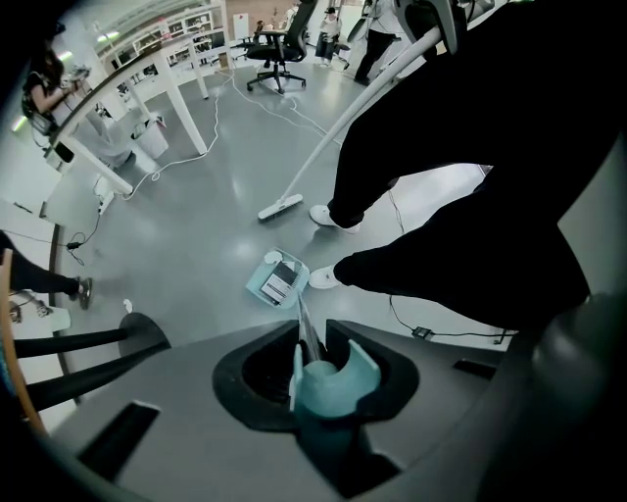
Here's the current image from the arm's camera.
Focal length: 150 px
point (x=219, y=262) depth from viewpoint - 704 millimetres
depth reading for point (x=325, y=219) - 811 millimetres
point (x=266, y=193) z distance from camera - 821 millimetres
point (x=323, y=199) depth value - 865 millimetres
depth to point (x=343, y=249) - 812 millimetres
